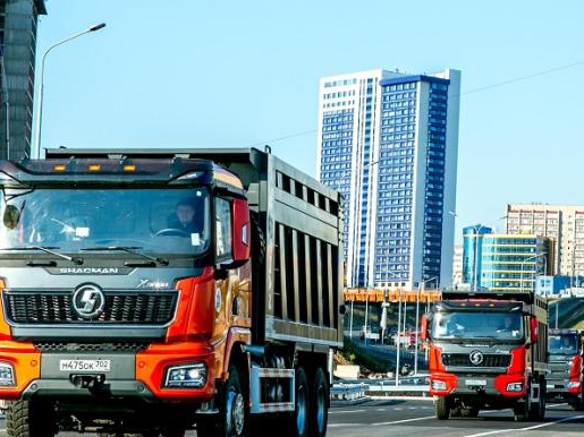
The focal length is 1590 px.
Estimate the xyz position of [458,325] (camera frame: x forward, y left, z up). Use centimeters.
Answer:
(3626, -379, -244)

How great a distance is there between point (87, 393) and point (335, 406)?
32.4m

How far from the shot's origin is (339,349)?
75.3 ft

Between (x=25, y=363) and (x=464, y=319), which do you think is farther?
(x=464, y=319)

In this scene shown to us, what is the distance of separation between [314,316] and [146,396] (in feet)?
18.5

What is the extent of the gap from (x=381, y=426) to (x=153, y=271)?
16.2 meters

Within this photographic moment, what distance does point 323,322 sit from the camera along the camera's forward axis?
21631mm

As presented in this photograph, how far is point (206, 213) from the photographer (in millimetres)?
15930

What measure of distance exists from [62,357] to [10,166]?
209cm

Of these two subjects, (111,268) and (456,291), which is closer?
(111,268)

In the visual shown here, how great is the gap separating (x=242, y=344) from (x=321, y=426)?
4.52 meters

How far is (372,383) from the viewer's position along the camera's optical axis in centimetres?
7298

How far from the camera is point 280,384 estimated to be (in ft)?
61.9

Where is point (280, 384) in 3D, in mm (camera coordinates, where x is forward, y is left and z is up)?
(18861, 135, -1970)

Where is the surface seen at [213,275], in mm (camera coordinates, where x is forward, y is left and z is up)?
(15752, 775, -567)

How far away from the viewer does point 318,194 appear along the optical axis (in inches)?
840

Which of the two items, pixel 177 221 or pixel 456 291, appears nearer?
pixel 177 221

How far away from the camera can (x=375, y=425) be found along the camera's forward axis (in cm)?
3179

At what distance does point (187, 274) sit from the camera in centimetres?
1560

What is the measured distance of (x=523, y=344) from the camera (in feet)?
118

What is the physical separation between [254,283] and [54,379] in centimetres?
291
